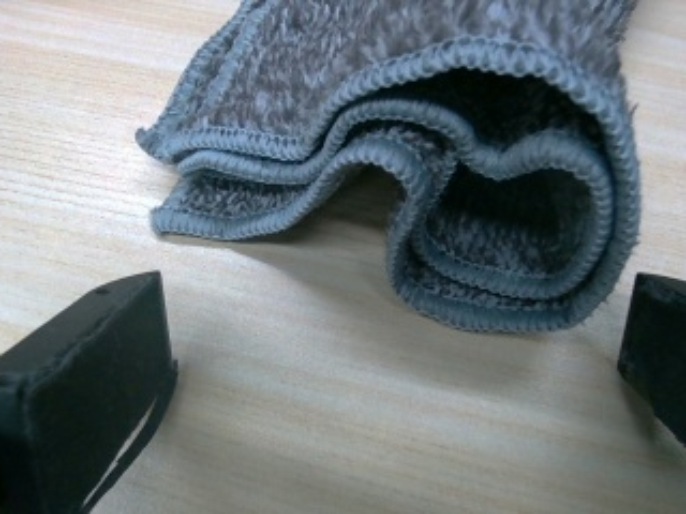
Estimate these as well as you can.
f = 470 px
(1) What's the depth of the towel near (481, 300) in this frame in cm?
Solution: About 8.6 cm.
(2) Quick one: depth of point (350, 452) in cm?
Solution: About 8.9 cm.
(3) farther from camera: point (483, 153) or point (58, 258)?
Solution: Point (58, 258).
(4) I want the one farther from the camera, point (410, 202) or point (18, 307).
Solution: Point (18, 307).
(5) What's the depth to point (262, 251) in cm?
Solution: About 10.9 cm.
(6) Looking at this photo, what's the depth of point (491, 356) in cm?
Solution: About 9.6 cm.
